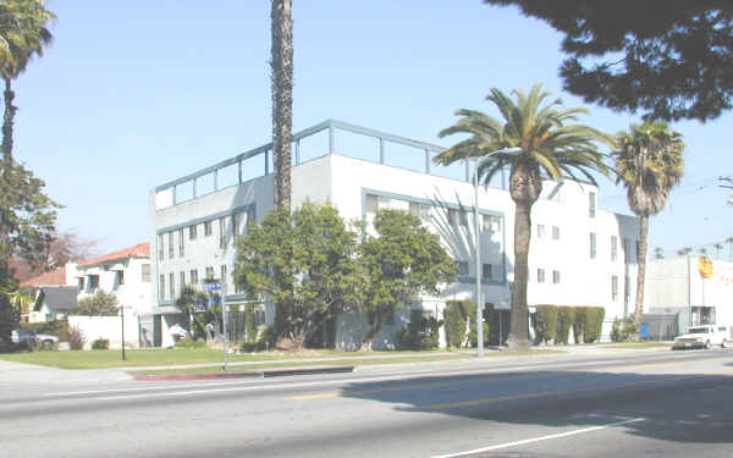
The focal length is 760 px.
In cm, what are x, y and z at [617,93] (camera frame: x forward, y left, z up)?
(1051, -346, 187)

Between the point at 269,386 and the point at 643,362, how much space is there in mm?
14766

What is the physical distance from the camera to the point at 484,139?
120ft

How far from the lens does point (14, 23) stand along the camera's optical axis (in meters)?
37.4

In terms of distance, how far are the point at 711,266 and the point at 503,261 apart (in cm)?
2289

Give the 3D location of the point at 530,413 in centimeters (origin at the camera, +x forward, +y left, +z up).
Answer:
(1202, -259, -291)

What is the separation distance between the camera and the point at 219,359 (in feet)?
102

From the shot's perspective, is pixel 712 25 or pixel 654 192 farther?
pixel 654 192

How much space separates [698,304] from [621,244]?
868 centimetres

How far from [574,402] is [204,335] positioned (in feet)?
115

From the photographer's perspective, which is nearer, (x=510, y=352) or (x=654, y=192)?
(x=510, y=352)

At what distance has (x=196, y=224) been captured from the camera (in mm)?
49469

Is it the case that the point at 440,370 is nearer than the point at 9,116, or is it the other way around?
the point at 440,370

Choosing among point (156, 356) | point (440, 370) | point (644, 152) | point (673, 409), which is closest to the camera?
point (673, 409)

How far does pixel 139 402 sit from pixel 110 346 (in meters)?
34.8

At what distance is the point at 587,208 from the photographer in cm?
5372

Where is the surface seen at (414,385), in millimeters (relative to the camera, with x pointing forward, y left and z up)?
(17125, -1083, -3510)

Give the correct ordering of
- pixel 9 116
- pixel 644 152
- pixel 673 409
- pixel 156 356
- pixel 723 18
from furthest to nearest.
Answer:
pixel 644 152 → pixel 9 116 → pixel 156 356 → pixel 673 409 → pixel 723 18

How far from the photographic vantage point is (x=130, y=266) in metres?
59.4

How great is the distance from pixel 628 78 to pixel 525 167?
88.1ft

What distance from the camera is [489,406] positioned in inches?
511

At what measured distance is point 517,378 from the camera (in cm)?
1892

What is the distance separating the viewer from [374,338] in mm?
38906
